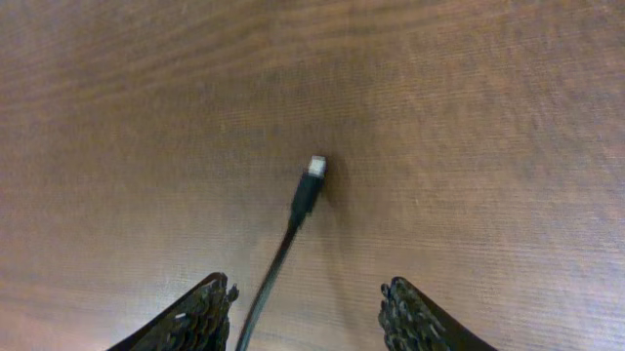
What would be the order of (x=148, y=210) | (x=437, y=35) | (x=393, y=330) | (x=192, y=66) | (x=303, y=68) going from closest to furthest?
(x=393, y=330)
(x=437, y=35)
(x=303, y=68)
(x=192, y=66)
(x=148, y=210)

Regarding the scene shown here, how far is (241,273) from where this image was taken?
173mm

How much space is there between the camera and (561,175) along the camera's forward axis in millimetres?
107

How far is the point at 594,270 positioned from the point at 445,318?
78 millimetres

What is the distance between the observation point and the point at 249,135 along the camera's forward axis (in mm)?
161

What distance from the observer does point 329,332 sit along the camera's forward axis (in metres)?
0.154

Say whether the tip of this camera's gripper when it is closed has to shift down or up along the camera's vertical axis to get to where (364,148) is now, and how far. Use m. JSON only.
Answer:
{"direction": "up", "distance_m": 0.046}

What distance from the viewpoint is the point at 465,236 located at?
12.2 cm

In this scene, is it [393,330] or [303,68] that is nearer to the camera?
[393,330]

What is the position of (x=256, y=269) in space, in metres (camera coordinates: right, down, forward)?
(-0.028, 0.051, 0.169)

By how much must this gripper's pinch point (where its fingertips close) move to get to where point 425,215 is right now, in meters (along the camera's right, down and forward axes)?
(0.047, -0.018, 0.033)

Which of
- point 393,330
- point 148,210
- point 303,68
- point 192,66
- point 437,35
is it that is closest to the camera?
point 393,330

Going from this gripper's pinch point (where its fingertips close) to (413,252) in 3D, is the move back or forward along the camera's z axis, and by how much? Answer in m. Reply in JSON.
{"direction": "forward", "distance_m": 0.037}

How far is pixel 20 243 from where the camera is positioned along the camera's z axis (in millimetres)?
283

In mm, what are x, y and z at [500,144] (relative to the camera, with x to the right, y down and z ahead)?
(69, -11, 114)

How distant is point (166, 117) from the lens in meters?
0.186

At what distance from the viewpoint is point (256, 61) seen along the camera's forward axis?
15.5 centimetres

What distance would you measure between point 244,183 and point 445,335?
124mm

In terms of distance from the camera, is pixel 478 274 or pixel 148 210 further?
pixel 148 210

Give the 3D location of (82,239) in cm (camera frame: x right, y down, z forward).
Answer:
(-17.3, 5.0, 23.9)

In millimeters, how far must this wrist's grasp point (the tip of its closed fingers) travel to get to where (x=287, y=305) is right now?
76

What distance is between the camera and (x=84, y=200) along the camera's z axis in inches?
9.15

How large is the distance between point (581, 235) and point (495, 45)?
0.235 feet

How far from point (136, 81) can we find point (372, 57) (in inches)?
5.79

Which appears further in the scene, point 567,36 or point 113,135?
point 113,135

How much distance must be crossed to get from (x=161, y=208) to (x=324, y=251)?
11.0 cm

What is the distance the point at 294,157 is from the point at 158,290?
5.33 inches
